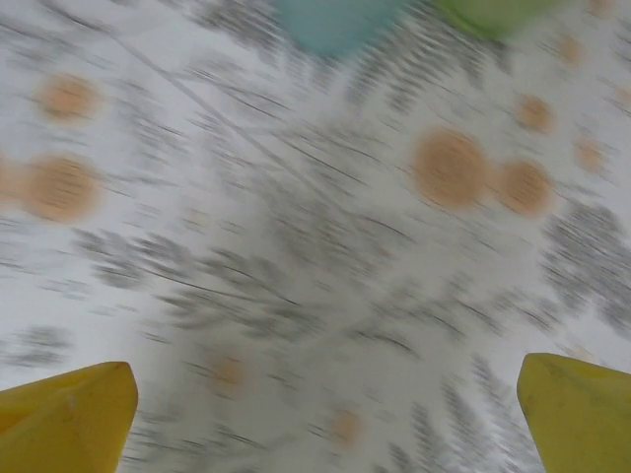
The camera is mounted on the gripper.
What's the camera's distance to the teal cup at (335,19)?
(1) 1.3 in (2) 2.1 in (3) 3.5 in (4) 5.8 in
4
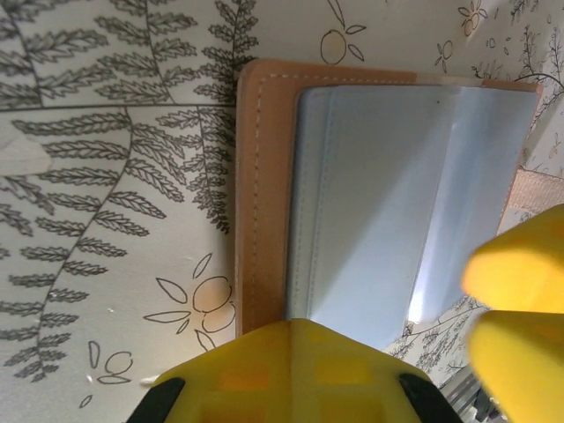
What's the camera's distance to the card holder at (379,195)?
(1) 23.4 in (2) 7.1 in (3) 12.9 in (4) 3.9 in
4
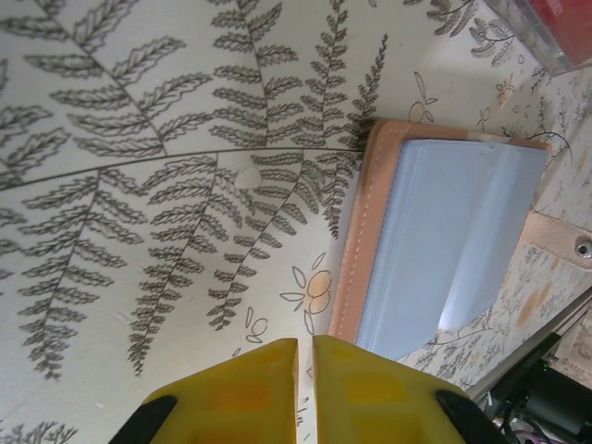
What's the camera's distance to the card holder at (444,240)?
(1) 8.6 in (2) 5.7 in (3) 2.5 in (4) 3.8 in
2
